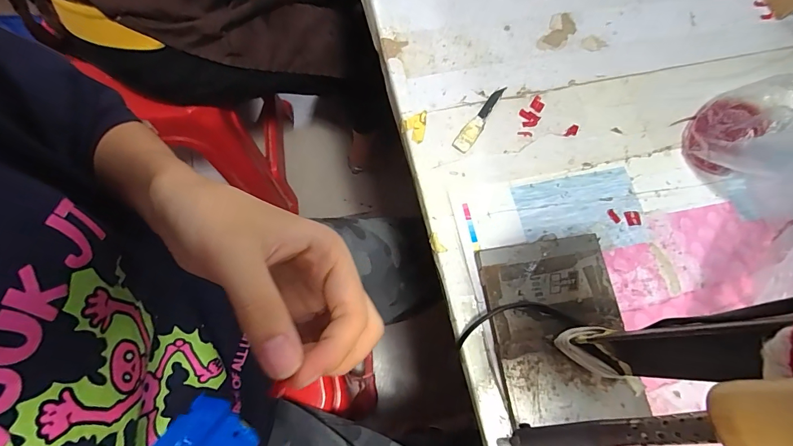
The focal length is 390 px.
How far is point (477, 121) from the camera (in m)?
0.35
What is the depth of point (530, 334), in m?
0.29
